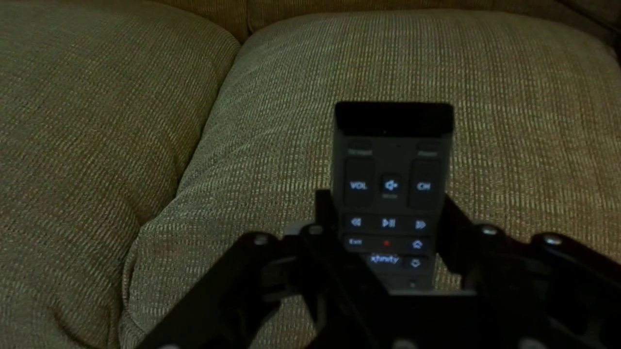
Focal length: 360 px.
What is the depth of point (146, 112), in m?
0.359
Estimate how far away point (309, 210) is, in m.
0.267
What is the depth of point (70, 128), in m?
0.322
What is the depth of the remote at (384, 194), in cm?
14.3
